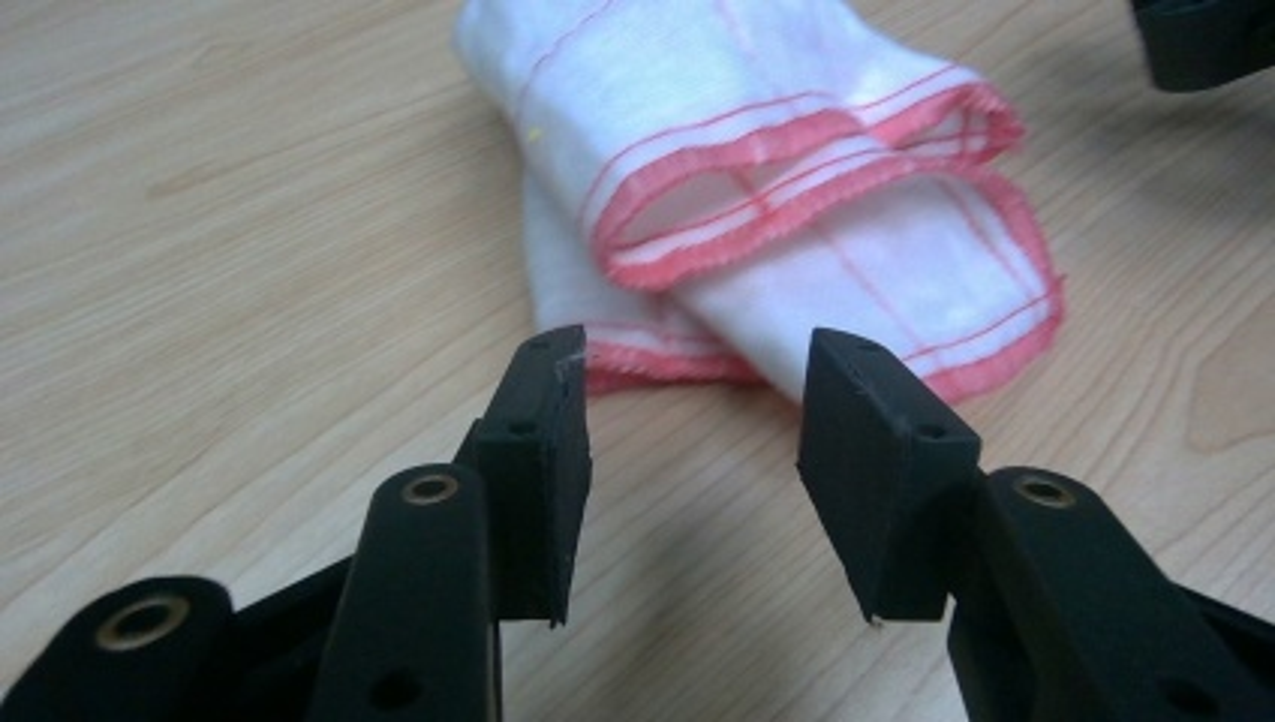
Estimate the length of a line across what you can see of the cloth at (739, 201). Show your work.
Real size ≈ 11.7 cm
Edges: (524, 201), (1023, 201)
Size in pixels = 1023 - 524 = 499 px
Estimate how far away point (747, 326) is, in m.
0.131
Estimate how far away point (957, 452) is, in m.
0.071
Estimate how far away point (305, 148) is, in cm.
19.8
